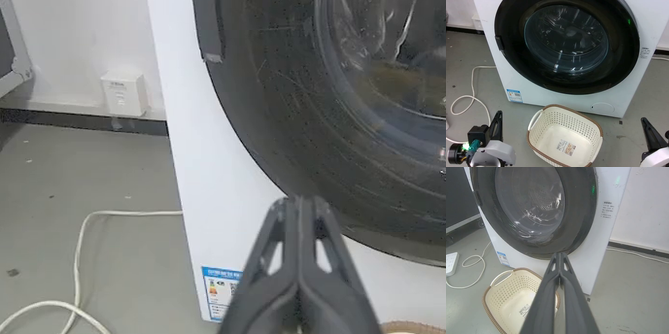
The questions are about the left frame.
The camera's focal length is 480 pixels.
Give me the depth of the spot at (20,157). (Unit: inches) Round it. approximately 50 in
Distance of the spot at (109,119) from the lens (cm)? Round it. approximately 131 cm
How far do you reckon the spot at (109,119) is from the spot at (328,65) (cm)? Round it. approximately 95 cm
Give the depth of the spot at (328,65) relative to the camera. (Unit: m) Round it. approximately 0.44 m
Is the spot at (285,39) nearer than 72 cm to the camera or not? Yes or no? yes
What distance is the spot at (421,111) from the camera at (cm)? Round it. approximately 45 cm
